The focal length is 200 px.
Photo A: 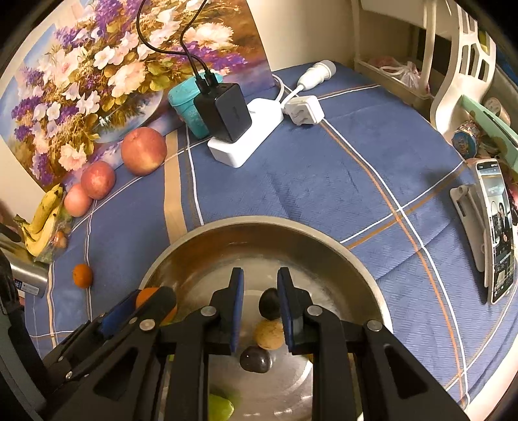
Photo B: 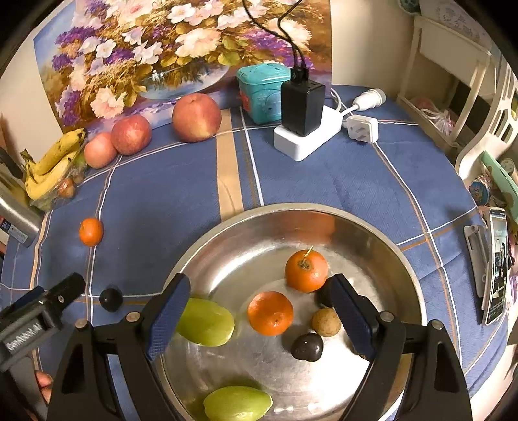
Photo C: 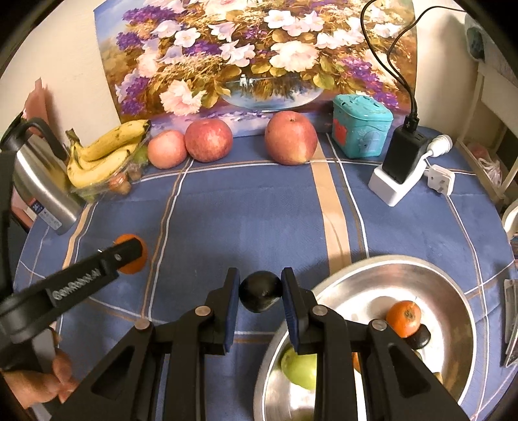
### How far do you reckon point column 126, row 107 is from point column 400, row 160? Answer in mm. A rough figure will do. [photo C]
~459 mm

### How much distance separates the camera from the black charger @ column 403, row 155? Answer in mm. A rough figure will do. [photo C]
~172 mm

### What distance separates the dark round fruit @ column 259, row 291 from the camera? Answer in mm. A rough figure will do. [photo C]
~104 mm

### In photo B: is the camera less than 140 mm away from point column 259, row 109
no

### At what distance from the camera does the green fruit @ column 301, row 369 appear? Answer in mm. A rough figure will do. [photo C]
~111 mm

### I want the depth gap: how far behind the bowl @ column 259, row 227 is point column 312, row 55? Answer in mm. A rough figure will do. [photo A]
~164 mm

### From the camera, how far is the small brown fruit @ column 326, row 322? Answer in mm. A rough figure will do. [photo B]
~131 mm

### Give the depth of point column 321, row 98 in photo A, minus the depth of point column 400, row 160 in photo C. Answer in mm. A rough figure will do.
94 mm

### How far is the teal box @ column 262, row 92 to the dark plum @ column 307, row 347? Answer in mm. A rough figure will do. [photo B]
~299 mm

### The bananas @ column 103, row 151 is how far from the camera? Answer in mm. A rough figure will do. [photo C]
~261 mm

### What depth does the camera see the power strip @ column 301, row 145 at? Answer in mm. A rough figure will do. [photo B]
~225 mm

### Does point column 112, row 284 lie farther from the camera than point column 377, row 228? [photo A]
yes

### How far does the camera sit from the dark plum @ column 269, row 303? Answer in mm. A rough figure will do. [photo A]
~146 mm

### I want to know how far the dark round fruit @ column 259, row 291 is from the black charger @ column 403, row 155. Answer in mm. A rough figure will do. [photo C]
~211 mm

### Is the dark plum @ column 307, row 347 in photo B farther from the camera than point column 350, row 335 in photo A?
yes

